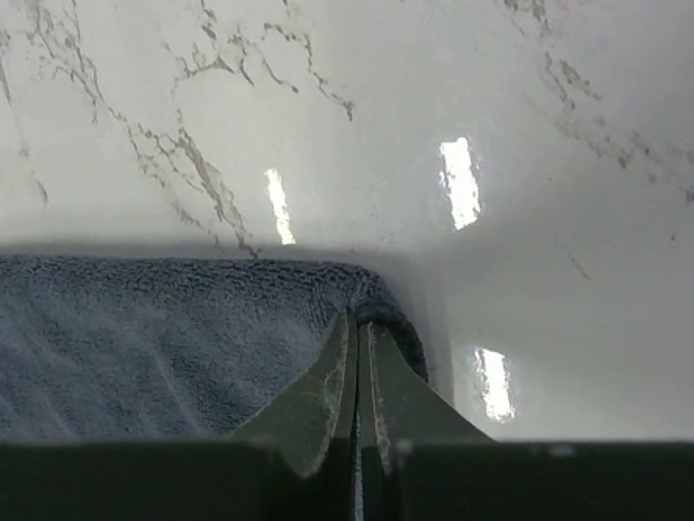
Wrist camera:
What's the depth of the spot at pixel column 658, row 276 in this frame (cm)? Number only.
12.2
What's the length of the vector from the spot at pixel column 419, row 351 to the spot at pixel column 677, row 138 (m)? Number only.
0.077
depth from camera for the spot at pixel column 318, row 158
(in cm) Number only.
15.4
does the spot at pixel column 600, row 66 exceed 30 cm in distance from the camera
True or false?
false
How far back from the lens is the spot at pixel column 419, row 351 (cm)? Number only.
15.5
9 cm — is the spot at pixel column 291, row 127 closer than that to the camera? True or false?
false
